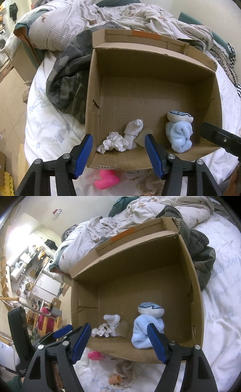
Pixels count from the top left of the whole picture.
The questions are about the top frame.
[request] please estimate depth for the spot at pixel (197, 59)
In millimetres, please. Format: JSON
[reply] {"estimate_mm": 244}
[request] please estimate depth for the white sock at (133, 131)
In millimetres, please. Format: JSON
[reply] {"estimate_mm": 203}
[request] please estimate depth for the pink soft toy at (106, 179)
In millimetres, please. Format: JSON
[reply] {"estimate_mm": 143}
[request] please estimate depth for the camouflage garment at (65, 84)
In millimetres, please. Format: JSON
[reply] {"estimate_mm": 226}
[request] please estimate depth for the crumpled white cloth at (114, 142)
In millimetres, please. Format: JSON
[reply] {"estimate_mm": 182}
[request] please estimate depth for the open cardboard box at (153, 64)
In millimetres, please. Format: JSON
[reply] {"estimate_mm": 194}
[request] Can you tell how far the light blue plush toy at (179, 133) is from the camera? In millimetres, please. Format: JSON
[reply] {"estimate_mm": 178}
